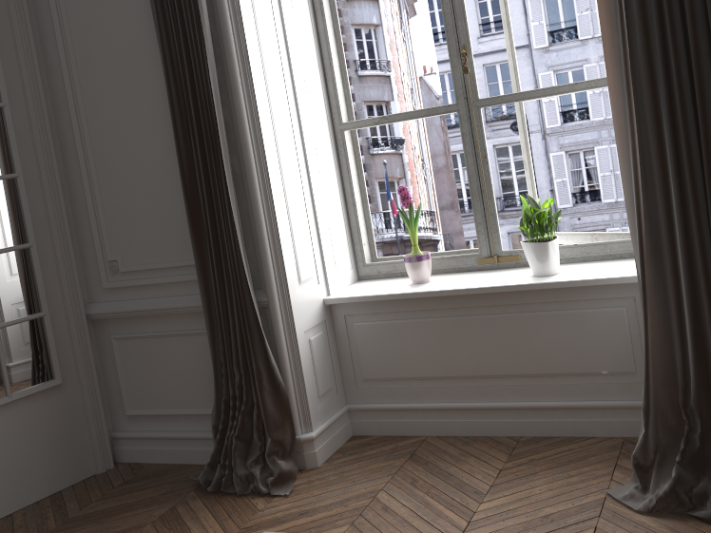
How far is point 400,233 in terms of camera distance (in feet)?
23.3

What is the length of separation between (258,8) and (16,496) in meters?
2.47

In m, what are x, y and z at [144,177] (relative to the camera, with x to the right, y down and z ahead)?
(-1.00, -0.42, 3.96)

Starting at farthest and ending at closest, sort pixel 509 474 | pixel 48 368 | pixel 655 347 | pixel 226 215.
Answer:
pixel 48 368 → pixel 226 215 → pixel 509 474 → pixel 655 347

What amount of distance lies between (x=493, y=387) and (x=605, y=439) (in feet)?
1.69

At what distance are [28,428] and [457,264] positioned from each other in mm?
2150

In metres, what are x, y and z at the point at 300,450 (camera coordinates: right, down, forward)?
(-0.24, 0.82, 3.83)

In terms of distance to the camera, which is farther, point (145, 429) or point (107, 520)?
point (145, 429)

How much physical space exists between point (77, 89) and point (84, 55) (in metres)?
0.17

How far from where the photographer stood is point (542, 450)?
3604 millimetres

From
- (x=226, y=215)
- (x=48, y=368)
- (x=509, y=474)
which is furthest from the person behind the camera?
(x=48, y=368)

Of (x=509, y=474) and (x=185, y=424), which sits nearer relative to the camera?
(x=509, y=474)

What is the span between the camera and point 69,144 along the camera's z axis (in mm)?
4107

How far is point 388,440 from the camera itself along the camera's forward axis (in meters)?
4.02

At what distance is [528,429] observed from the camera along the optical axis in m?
3.77

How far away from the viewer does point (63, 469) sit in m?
4.09

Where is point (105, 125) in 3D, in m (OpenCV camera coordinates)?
(-1.20, -0.68, 4.00)

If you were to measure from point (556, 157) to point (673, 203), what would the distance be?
3.87m

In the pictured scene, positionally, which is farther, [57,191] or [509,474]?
[57,191]

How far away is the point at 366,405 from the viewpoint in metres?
4.09

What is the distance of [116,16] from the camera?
12.6 ft

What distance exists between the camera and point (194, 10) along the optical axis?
11.7ft

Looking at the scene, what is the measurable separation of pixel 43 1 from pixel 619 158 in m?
2.82
